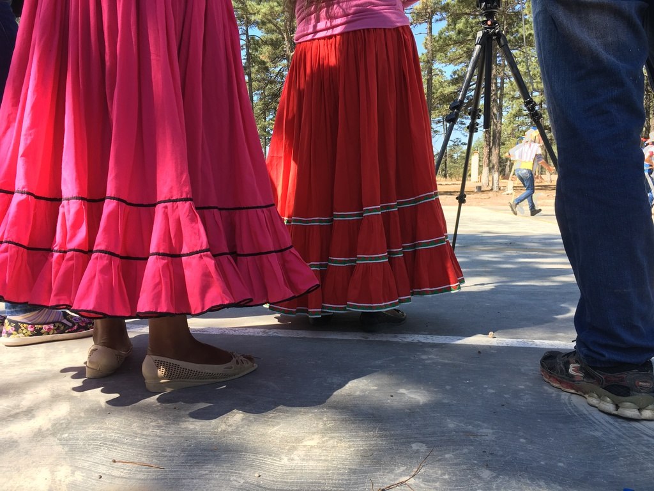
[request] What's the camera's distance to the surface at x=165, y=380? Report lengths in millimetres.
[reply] 1686 millimetres
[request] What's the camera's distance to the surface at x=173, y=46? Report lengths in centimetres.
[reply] 167.9 centimetres
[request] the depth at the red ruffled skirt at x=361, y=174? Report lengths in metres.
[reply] 2.152 metres
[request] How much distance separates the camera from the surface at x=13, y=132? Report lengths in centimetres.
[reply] 167.8 centimetres
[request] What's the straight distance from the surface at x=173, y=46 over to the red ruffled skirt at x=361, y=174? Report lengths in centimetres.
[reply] 70.1 centimetres
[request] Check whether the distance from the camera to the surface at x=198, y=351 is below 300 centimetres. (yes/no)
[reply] yes
